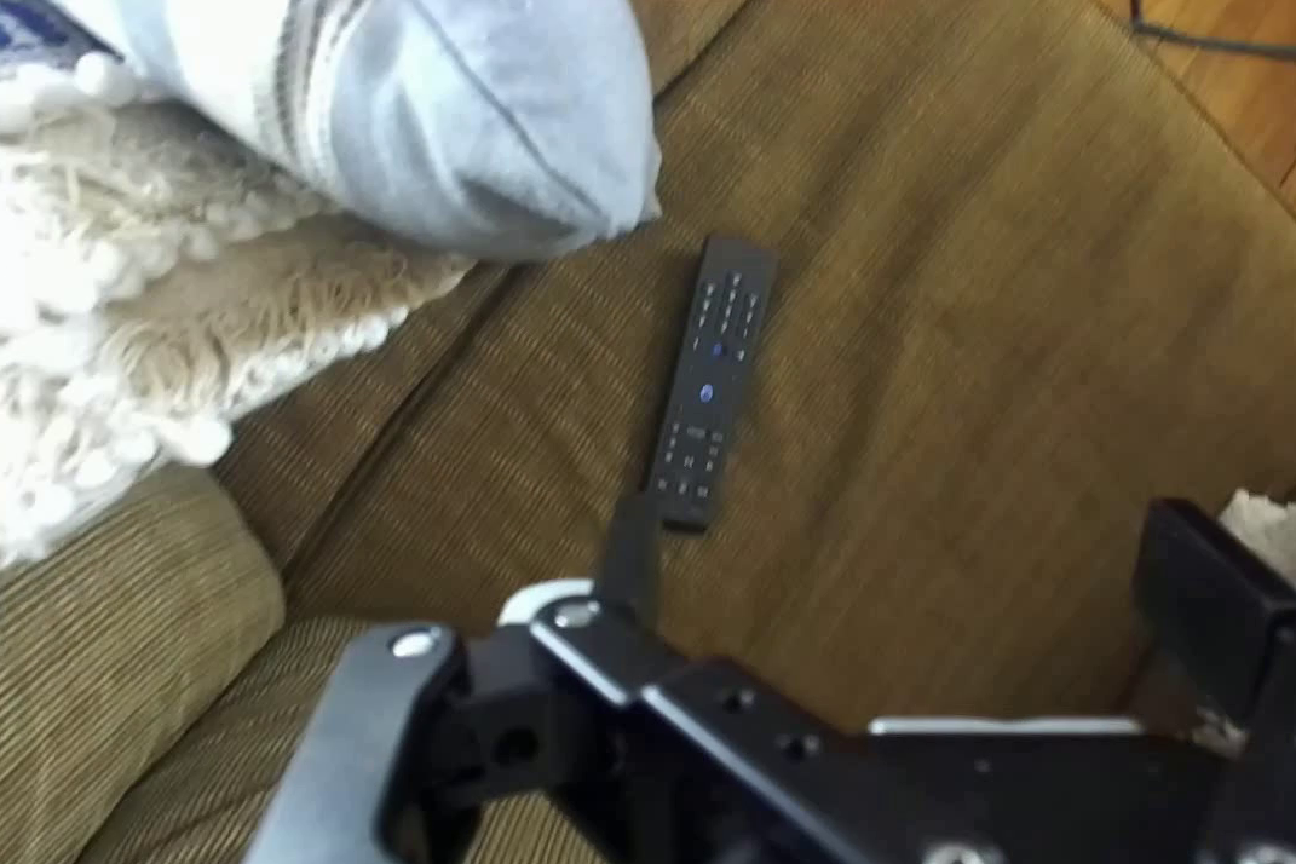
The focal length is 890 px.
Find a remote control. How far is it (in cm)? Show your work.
Location: (725, 322)
Edge pixels: (673, 526), (746, 241)
Size in the image = sqrt((746 - 673)^2 + (526 - 241)^2) = 294 px
Real size: about 17.6 cm
Depth = focal length * real size / size in the image = 890 * 17.6 / 294 = 53.3 cm
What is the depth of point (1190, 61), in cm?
120.4
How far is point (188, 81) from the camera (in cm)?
25.0
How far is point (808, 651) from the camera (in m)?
0.569
